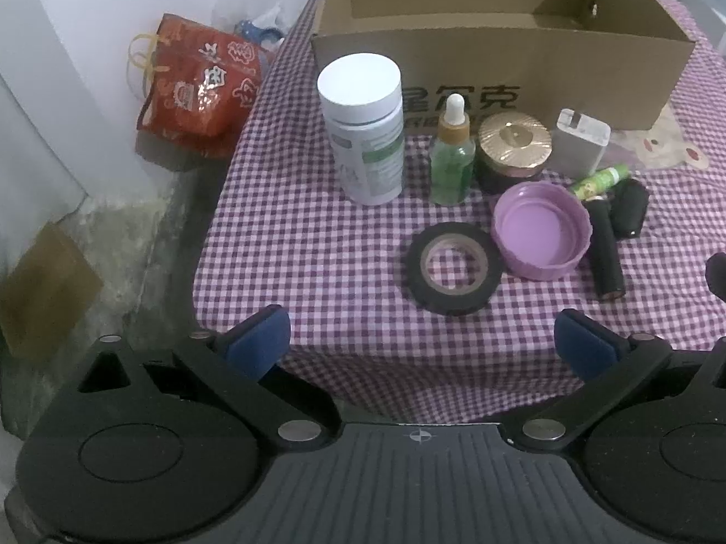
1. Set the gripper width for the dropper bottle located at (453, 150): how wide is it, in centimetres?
2.9 centimetres
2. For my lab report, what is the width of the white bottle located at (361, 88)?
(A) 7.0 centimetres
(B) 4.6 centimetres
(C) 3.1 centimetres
B
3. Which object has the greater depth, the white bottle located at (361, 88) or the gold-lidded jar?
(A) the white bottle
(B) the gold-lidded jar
B
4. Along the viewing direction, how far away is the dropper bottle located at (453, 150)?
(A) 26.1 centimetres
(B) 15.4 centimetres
A
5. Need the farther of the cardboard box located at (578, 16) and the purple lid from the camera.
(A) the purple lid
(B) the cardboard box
B
